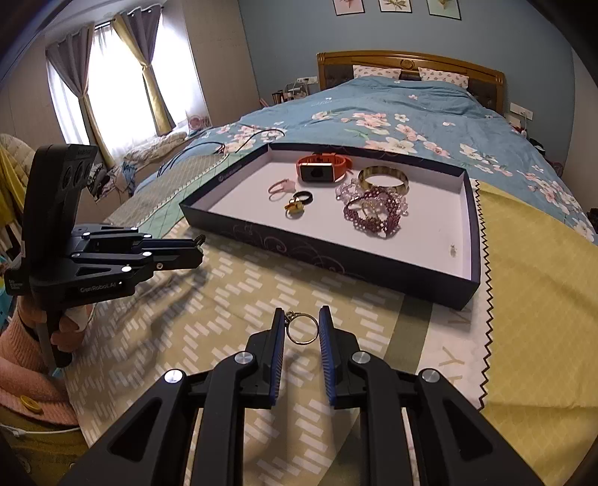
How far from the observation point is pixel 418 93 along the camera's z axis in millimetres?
1180

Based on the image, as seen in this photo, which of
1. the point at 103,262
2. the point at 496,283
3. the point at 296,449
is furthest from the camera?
the point at 496,283

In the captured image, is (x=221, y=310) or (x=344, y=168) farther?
(x=344, y=168)

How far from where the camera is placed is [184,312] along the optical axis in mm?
170

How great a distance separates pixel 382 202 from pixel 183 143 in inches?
92.49

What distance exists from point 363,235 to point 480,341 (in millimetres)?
133

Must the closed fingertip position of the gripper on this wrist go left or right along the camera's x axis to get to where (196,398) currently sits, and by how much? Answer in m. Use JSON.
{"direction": "left", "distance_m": 0.038}

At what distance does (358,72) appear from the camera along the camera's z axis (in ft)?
4.892

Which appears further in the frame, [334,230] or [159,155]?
[159,155]

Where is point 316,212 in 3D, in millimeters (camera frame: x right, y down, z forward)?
(16, -48, 232)

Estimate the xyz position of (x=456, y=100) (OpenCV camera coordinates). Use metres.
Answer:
(1.084, -1.099, 1.024)

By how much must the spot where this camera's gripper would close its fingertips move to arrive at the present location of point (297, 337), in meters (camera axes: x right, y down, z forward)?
(-0.003, 0.015, 0.015)

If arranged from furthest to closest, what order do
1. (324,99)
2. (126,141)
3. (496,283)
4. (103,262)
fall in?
(126,141)
(324,99)
(496,283)
(103,262)

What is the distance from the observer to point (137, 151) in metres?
1.602

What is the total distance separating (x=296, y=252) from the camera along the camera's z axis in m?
0.182

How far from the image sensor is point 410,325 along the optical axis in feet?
0.442

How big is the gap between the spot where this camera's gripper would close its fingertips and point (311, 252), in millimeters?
60

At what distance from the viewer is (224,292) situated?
179 mm

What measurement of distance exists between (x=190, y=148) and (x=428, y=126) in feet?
3.316

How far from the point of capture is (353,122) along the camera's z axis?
587mm

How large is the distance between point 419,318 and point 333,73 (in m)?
2.435

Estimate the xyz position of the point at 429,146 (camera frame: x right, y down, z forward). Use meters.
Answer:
(0.358, -0.311, 0.508)

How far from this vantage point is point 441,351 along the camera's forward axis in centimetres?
11.7

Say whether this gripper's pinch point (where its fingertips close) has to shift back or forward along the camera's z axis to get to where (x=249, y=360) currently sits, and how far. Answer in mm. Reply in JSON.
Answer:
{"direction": "back", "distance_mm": 53}

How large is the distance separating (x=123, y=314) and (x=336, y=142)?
1.765 feet

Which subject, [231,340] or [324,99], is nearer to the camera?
[231,340]

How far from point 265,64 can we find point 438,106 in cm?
212.3
